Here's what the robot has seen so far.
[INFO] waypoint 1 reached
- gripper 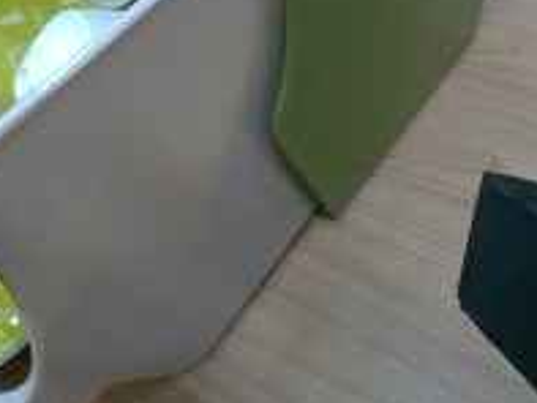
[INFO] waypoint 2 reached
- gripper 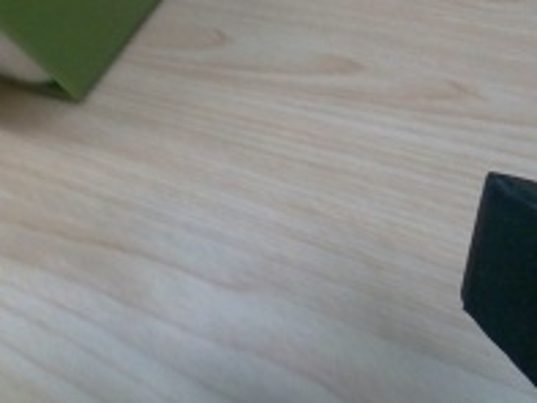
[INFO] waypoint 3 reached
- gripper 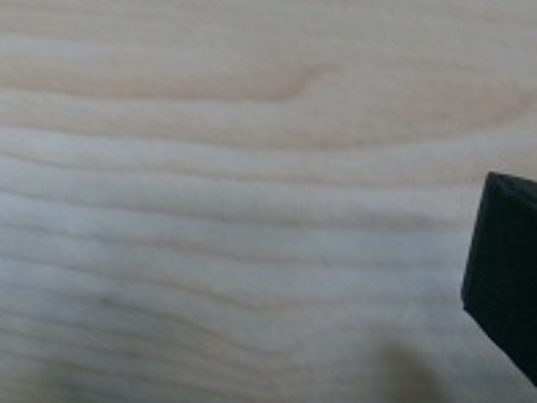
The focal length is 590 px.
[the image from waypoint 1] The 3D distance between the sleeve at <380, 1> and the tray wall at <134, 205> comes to 9.5 cm.
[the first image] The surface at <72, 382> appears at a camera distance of 11.8 cm.
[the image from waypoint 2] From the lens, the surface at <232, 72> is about 21.0 cm away.
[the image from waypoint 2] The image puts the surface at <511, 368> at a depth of 14.7 cm.
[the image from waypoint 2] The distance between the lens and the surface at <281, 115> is 19.6 cm.
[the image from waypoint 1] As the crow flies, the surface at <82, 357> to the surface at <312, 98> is 8.2 cm.
